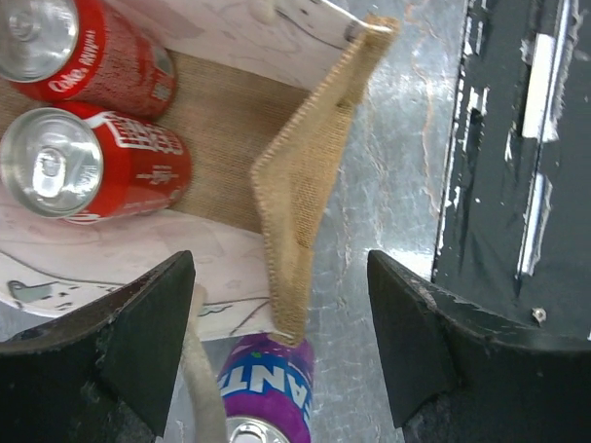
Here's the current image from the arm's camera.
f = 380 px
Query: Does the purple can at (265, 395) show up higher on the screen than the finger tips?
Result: No.
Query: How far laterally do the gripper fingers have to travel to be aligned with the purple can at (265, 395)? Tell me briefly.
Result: 0.008m left to line up with the purple can at (265, 395).
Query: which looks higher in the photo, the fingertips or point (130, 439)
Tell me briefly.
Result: In the photo, the fingertips appear higher than point (130, 439).
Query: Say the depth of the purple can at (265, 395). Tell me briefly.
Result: About 0.199m.
